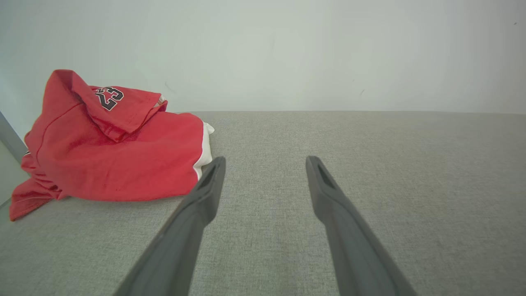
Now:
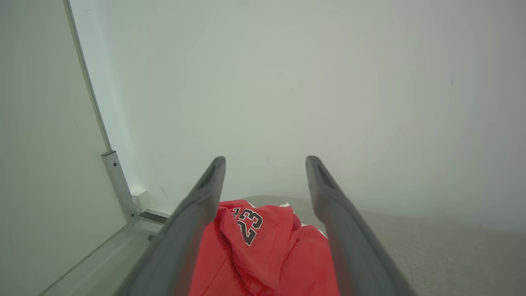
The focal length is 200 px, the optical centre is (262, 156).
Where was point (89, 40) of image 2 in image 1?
out of view
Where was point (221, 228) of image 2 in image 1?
[72, 89]
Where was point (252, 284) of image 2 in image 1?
[111, 132]
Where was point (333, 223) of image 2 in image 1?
on the gripper
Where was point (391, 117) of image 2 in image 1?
[261, 26]
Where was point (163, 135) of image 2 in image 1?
[47, 72]
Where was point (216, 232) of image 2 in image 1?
[65, 89]
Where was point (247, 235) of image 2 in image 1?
[106, 103]
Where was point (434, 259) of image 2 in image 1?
[278, 121]
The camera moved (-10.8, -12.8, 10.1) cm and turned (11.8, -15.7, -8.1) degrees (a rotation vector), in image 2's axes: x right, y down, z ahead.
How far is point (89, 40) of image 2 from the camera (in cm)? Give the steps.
In image 1: out of view, so can't triangulate
Estimated depth ≈ 59.2 cm
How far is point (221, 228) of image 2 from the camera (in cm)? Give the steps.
In image 1: (72, 89)
Lens distortion: too large to triangulate
Estimated depth ≈ 20.1 cm
